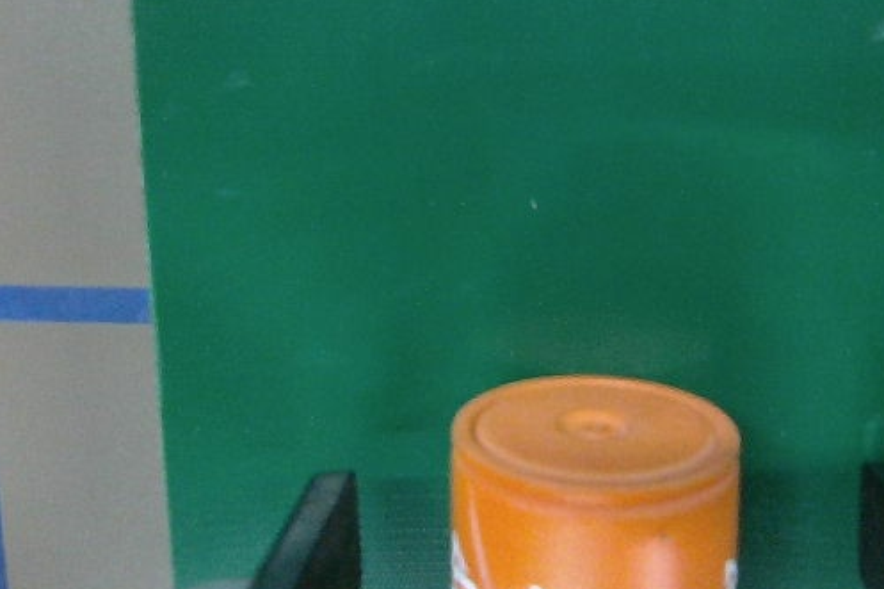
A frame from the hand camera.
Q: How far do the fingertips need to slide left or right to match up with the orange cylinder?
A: 0.4cm left
